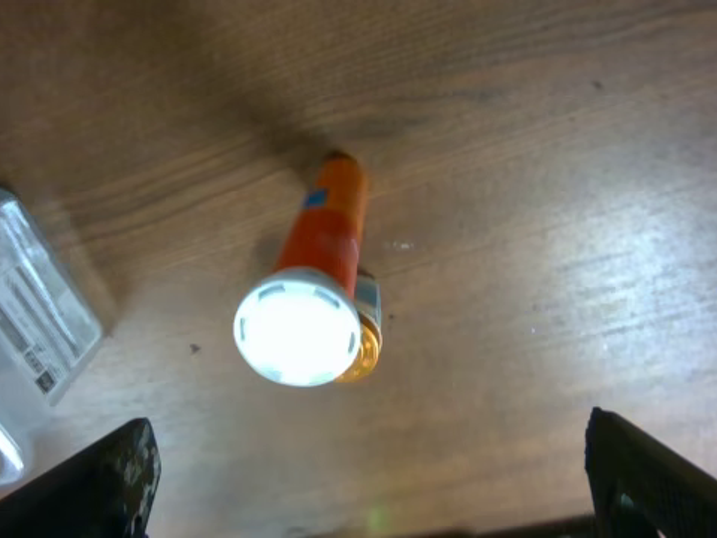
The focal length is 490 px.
[request] Comparing the gripper with the white cap located at (295, 319), is the gripper the one farther to the right? Return JSON.
[reply] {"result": true}
[request] Would going 3 inches forward take the gripper's fingertips beyond the white cap located at (295, 319)? Return JSON.
[reply] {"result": true}
